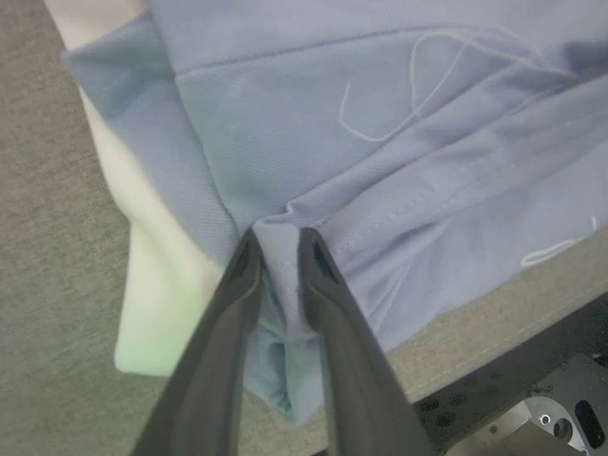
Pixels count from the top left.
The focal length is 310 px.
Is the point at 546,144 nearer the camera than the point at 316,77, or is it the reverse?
point at 316,77

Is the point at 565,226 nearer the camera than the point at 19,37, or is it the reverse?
point at 19,37

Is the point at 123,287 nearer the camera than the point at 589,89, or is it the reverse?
point at 123,287

